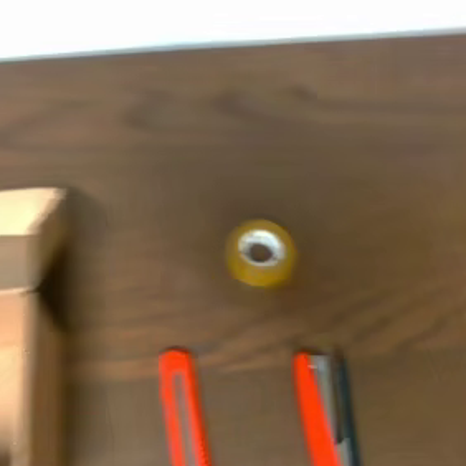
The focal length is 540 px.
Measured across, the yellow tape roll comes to 0.058 m.
